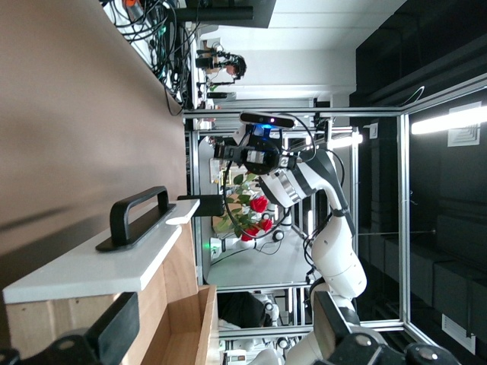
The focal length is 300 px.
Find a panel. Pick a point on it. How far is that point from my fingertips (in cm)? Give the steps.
Where the fingertips would meet: pixel (227, 297), depth ≈ 16.4 cm
Panel: pixel (100, 267), depth ≈ 20.1 cm
Forward = object depth − fingertip depth = 20.1 − 16.4 = 3.7 cm
Right of the fingertips ≈ -9.0 cm
Down from the fingertips ≈ -0.6 cm
Straight-line distance = √(forward² + right² + down²) = √(3.7² + (-9.0)² + (-0.6)²) = 9.7 cm
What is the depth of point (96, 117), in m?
0.527
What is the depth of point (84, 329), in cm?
17.1
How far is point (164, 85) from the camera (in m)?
1.076
